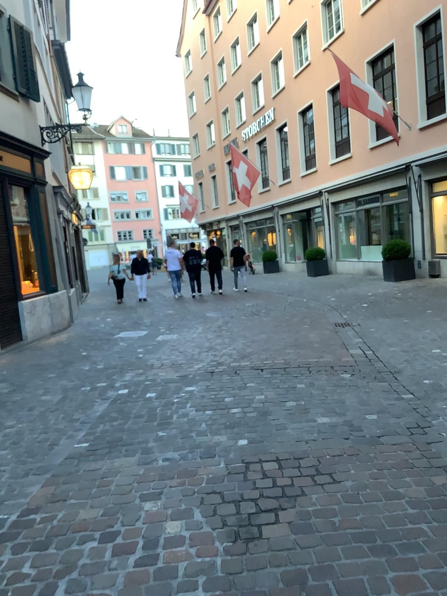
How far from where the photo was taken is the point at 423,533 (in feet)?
7.11

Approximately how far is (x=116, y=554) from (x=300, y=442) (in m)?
1.45

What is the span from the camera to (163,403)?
4.40 m

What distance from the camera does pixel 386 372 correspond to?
4742 millimetres

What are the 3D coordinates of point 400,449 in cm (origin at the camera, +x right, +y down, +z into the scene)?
(108, 96, 304)

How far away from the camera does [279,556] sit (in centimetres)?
207

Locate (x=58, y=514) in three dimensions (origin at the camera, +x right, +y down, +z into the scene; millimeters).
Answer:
(-861, 1169, 2617)

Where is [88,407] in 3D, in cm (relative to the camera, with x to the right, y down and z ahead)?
(-120, 104, 447)

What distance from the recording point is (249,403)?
4191 mm

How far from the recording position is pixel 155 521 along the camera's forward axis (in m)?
2.43

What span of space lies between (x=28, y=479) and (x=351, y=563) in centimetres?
206

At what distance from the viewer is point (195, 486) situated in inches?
108

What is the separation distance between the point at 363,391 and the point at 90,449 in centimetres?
228

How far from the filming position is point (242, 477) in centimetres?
281

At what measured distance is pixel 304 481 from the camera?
2699 mm
